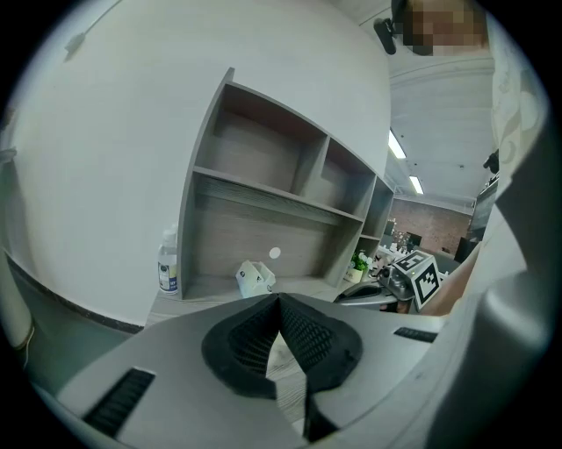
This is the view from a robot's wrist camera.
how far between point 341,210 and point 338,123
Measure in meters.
0.421 meters
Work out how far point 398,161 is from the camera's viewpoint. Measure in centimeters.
249.7 centimeters
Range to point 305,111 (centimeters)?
42.5 centimeters
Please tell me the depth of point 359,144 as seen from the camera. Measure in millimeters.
588 millimeters
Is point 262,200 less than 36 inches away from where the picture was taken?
Yep
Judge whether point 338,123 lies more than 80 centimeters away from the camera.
Nope
